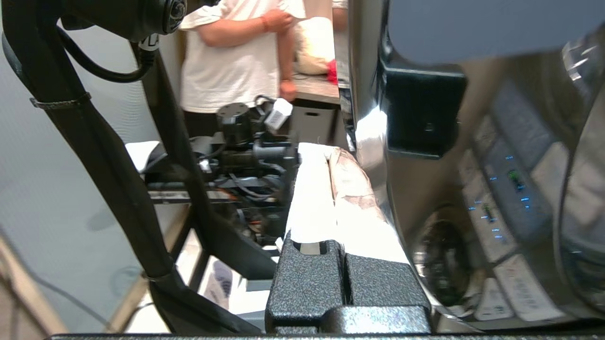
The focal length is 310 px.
Q: I need to know: is the spot at pixel column 192, row 39 over 80 centimeters from the camera? Write 1 for yes and 0 for no.
A: 1
Q: Estimate the camera's range to the spot at pixel column 192, row 85. (Unit: centimetres)
A: 117.6 centimeters
Q: Range to the spot at pixel column 249, row 24 (centimetres)?
A: 107.2 centimeters
Q: Estimate how far from the lens the spot at pixel column 260, row 33 is. (Unit: centimetres)
A: 110.4 centimeters
Q: Work out how far the spot at pixel column 235, row 52 is from the camera's viewpoint. (Unit: centimetres)
A: 113.7 centimeters
Q: Under 53 centimeters from the camera, the spot at pixel column 221, row 93? Write 1 for yes and 0 for no.
A: 0
Q: Tell me how far into the scene the spot at pixel column 212, row 88 sits, measured from the camera. (Unit: centimetres)
A: 119.0 centimeters
